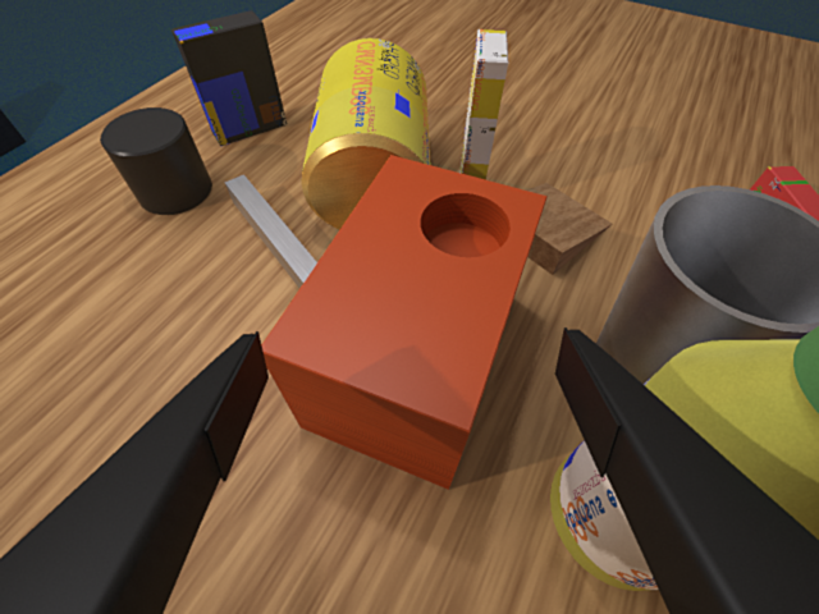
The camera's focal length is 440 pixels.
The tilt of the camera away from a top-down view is 35 degrees.
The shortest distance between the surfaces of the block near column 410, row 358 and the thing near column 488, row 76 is 2 inches.
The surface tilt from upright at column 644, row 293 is 6 degrees.
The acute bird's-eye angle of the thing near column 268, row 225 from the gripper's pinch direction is 53 degrees.
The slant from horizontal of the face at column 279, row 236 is 0 degrees.
